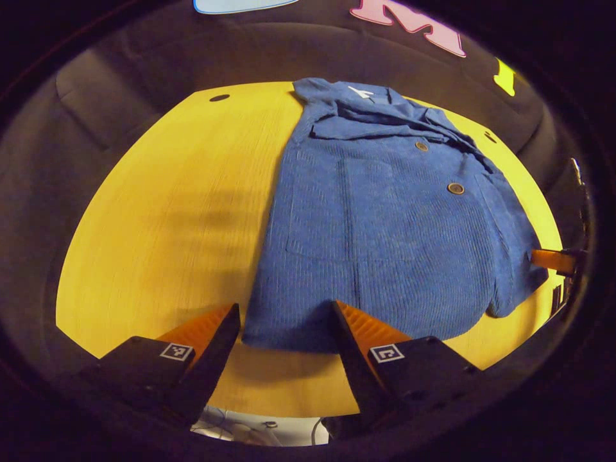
### Which has more distance from the camera: the point at (381, 325) or the point at (316, 314)? Answer in a sentence.
The point at (316, 314) is the more distant one.

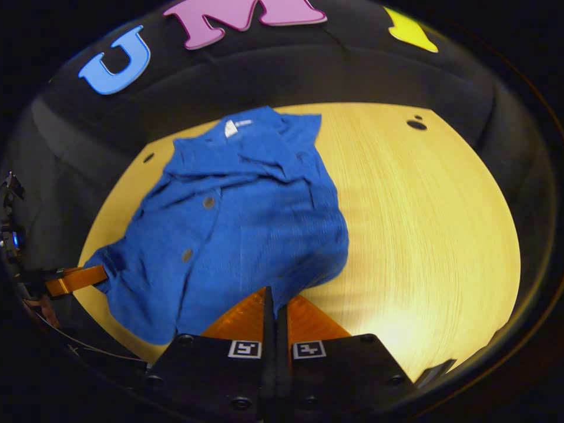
### Which has more distance from the camera: the point at (185, 246) or the point at (123, 194)? Answer in a sentence.
The point at (123, 194) is the more distant one.

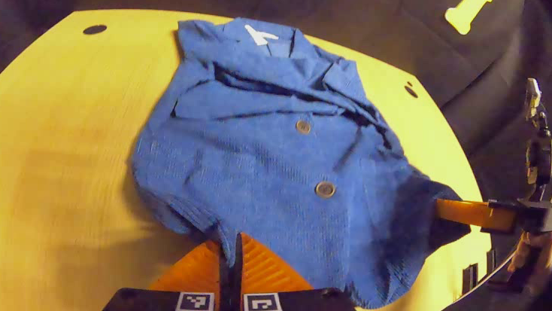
### Which has more distance from the camera: the point at (146, 282) or the point at (376, 42)? Answer in a sentence.
The point at (376, 42) is the more distant one.

